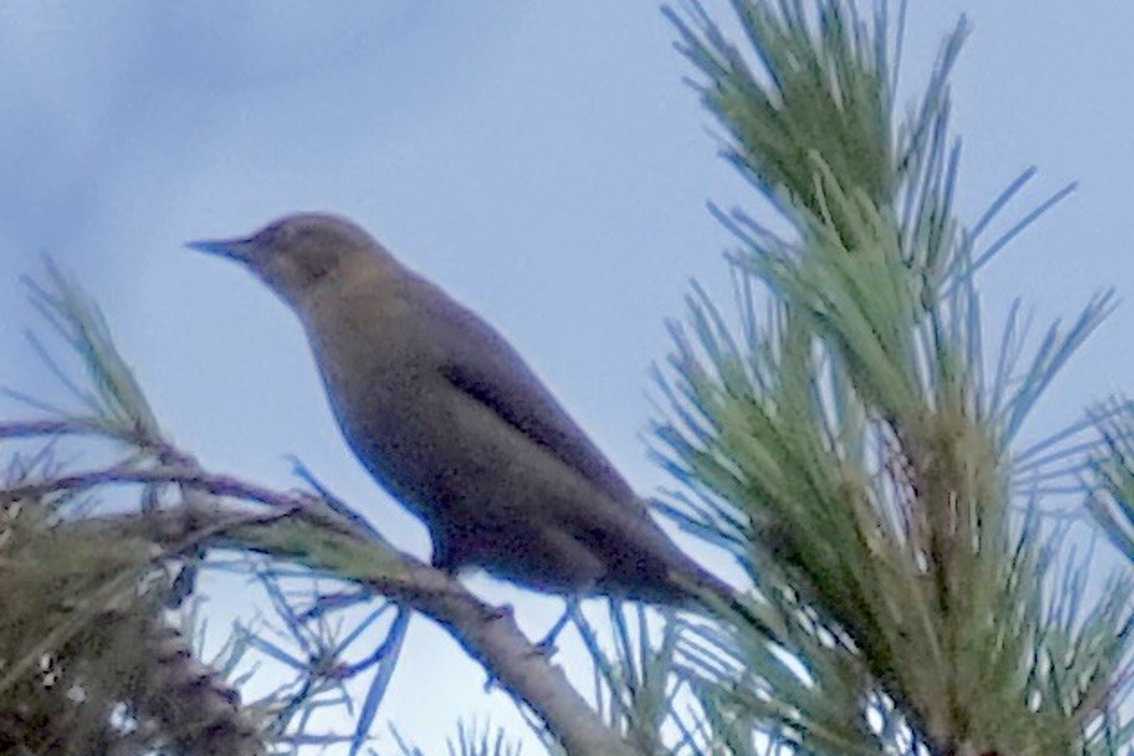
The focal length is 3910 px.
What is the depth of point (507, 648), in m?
0.898
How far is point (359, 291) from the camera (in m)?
1.335
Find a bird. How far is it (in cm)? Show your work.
Position in the image: (466, 424)
Edges: (260, 230), (758, 625)
Size in the image = √((758 - 260)² + (625 - 230)²) = 636 px
Physical size ≈ 20.0 cm
Distance = focal length × physical size / size in the image = 3910 × 20.0 / 636 = 123.0 cm
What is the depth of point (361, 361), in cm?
127.9
